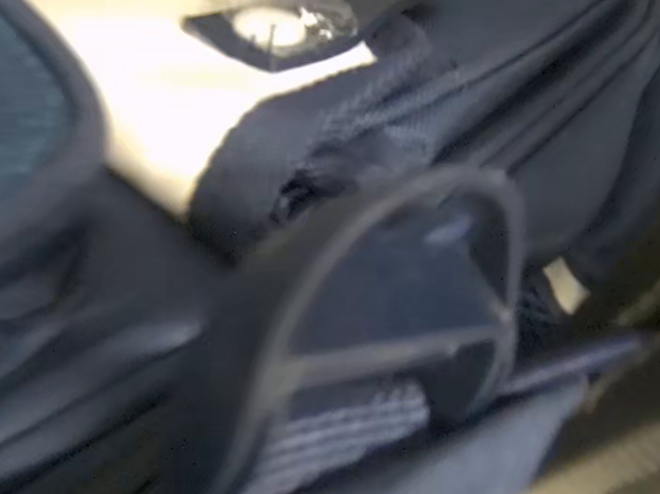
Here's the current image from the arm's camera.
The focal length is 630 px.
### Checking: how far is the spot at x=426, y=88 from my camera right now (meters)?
0.126 meters.

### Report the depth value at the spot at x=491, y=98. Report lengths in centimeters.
13.7 centimeters.

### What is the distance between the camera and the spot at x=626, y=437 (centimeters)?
7.0 centimeters.

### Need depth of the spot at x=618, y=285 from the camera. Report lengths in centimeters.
7.8 centimeters.

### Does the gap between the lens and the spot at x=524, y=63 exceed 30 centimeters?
No.

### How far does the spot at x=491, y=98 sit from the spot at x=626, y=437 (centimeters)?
8.3 centimeters.

